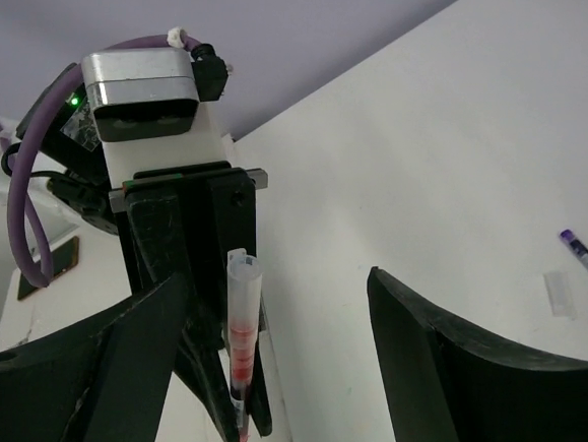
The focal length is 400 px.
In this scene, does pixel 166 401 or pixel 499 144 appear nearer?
pixel 499 144

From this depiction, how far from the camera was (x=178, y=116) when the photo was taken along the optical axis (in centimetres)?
17.6

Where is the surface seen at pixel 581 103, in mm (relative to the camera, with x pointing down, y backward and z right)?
(-128, -436, 312)

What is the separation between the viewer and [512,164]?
0.44 meters

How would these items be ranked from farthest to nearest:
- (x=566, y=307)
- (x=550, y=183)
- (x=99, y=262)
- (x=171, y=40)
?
(x=99, y=262) → (x=550, y=183) → (x=566, y=307) → (x=171, y=40)

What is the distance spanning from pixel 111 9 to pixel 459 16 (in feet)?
1.62

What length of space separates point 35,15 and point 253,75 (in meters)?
0.31

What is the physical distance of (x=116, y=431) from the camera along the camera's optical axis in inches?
3.59

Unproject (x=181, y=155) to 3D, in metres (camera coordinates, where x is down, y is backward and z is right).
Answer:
(-0.032, -0.201, -0.056)

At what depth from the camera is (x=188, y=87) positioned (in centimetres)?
16.2

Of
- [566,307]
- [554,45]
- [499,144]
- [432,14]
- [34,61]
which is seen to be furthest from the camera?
[432,14]

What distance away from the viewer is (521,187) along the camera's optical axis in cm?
42.2

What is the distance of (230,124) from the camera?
2.374 ft

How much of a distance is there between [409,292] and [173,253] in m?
0.11

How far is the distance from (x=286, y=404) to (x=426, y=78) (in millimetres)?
462

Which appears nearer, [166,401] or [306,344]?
[306,344]

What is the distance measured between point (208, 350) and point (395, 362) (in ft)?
0.33

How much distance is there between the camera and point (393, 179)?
0.51m

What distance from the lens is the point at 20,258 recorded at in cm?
20.8

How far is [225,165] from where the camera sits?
0.687 ft

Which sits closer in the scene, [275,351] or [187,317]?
[187,317]

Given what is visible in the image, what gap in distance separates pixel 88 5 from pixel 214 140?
46.6cm

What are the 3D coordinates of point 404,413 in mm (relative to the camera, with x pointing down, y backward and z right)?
(51, -106, 30)
